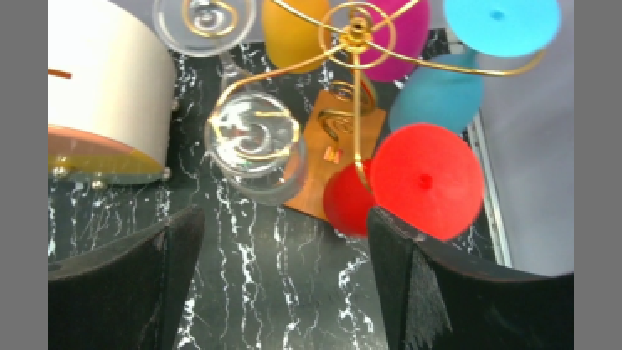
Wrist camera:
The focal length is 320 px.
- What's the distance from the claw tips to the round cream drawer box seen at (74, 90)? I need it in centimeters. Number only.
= 30.5
